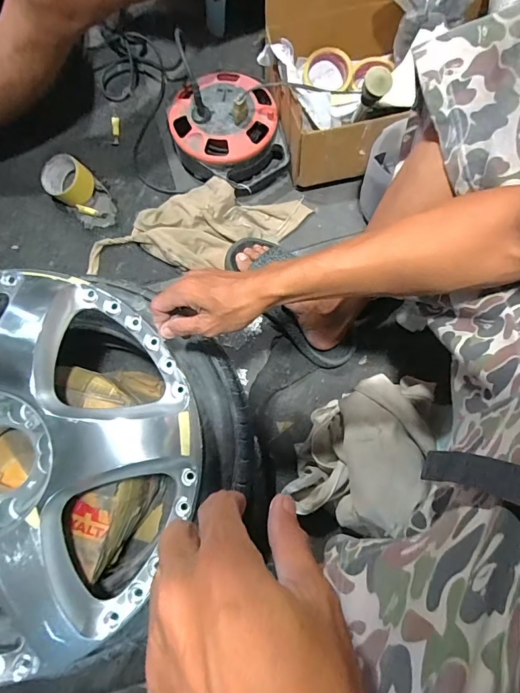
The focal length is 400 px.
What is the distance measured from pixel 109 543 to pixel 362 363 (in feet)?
1.571

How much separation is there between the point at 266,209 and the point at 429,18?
1.375ft

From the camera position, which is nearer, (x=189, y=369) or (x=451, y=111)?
(x=451, y=111)

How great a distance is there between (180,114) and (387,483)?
74.0cm

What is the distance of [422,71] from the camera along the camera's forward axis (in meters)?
0.402

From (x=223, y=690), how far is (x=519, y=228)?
1.161 ft

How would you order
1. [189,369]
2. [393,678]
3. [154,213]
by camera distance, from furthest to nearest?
[154,213]
[189,369]
[393,678]

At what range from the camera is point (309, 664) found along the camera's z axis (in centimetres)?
13.0

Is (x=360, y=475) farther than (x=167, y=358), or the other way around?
(x=360, y=475)

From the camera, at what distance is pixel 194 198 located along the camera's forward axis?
29.31 inches

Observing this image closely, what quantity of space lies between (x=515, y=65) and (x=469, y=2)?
54.9 cm

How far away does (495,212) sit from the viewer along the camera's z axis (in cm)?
31.8

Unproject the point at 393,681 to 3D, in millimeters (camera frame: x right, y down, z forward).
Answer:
(69, 172, 204)

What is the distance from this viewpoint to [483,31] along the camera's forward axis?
1.225 feet

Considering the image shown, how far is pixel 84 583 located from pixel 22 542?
89 millimetres

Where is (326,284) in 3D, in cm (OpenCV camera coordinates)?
(6.5, -6.1, 38.7)

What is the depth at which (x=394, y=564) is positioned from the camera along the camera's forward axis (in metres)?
0.287

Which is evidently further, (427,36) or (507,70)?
(427,36)

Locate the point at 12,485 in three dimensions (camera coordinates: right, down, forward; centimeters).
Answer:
(-29.9, 16.7, 47.9)

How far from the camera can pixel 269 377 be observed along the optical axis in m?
0.689

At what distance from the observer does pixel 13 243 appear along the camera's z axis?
78.3 cm

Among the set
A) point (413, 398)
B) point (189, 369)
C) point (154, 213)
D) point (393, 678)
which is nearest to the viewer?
point (393, 678)

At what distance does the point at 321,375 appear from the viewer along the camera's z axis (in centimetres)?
70.4
